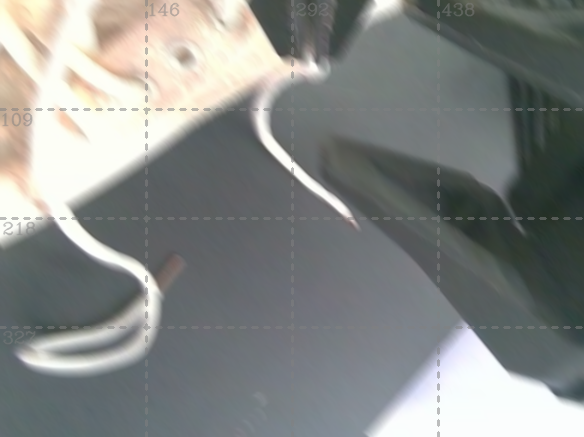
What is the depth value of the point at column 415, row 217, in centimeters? 11.0 centimetres
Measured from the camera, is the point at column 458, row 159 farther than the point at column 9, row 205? yes
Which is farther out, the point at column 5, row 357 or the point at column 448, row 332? the point at column 448, row 332
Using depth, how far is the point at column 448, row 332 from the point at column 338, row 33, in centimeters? 55.9 centimetres
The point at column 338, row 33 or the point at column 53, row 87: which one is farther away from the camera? the point at column 53, row 87
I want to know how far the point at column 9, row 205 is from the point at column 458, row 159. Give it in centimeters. 31.8 centimetres
